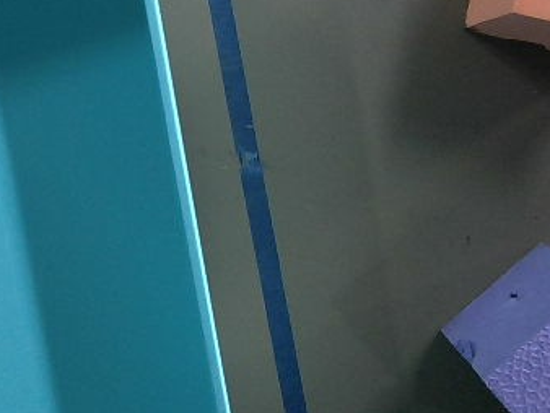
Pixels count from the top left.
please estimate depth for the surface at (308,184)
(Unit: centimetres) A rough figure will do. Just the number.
34
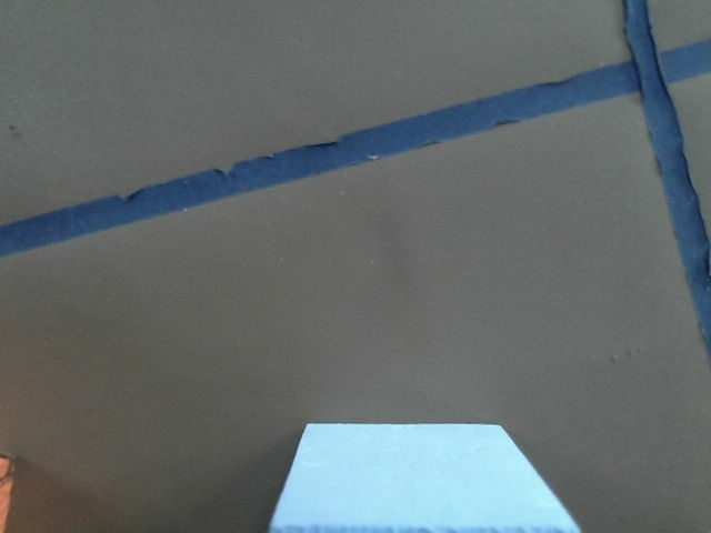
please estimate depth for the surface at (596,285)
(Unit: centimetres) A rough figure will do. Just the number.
16
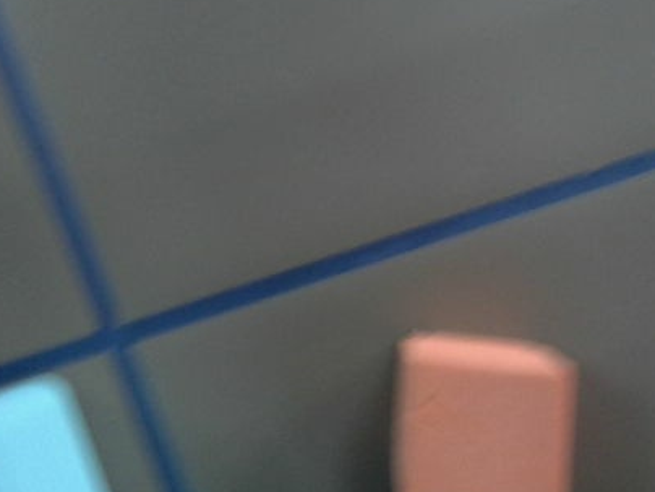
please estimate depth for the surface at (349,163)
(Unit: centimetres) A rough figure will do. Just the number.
34
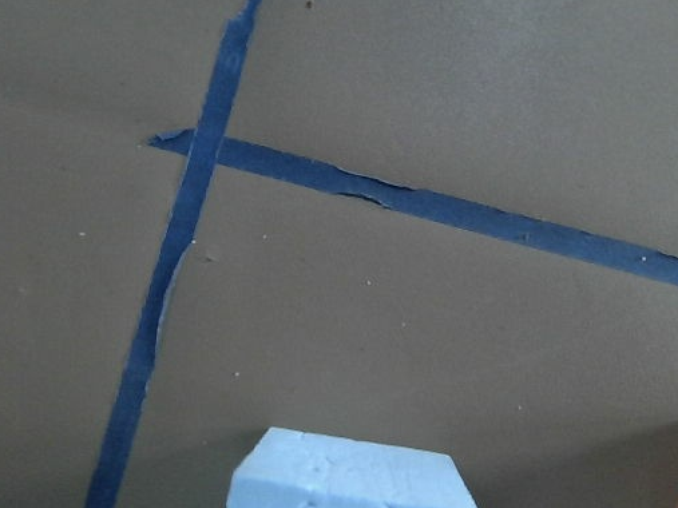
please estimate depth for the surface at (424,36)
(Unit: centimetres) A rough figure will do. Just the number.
21
